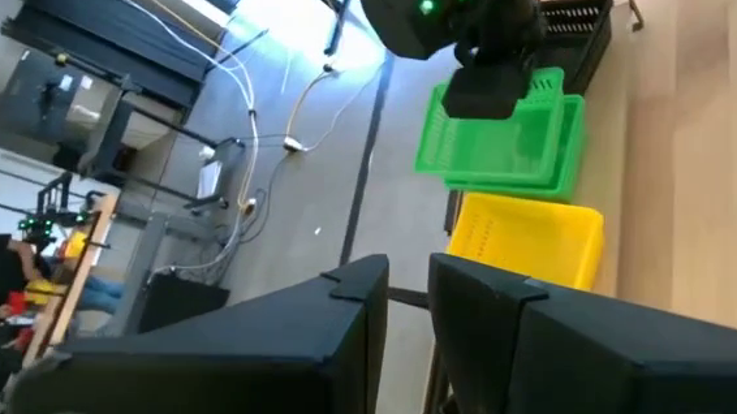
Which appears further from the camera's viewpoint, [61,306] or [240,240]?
[240,240]

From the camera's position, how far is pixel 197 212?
3.15 meters

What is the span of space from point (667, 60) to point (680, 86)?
43 mm

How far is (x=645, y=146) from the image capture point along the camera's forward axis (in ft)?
1.60

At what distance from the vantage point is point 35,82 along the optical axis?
2.42m

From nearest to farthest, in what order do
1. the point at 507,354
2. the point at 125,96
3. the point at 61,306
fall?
the point at 507,354 < the point at 61,306 < the point at 125,96

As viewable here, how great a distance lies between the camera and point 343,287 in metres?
0.07

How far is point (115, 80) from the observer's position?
265.9 centimetres

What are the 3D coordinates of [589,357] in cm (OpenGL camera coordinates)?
(2.5, -1.7, -4.8)

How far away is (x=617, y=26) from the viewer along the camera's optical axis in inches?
20.34

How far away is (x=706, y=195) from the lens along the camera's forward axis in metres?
0.43

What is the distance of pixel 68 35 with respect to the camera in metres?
3.70

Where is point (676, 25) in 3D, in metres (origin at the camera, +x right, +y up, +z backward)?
(0.379, 0.223, -0.510)

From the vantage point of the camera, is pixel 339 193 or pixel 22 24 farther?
pixel 22 24

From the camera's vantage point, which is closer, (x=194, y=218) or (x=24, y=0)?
(x=194, y=218)

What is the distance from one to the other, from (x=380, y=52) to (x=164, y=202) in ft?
6.38

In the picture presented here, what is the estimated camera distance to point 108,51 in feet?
12.70

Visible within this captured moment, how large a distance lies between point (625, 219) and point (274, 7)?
4.12 metres

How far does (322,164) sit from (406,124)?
61.6cm

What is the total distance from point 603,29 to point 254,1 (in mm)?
4561

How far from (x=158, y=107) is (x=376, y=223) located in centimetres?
320.6

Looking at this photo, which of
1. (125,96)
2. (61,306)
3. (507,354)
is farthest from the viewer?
(125,96)

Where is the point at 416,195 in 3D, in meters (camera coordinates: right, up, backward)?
(0.203, 0.048, -1.811)
